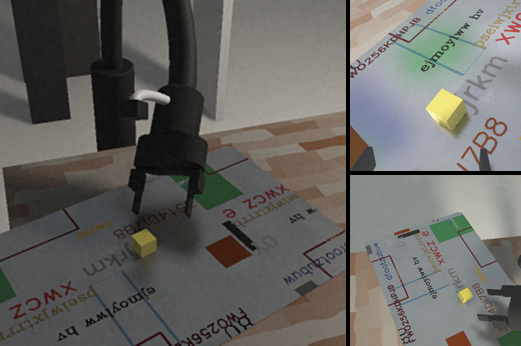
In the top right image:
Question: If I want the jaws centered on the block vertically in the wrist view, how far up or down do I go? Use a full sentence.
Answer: The up/down move of the end effector in its own frame that lines it up with the block is 1.9cm up.

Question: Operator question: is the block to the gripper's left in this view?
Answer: Nope

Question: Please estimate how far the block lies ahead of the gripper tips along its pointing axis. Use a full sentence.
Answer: The gripper's remaining advance to be level with the block is 3.5cm.

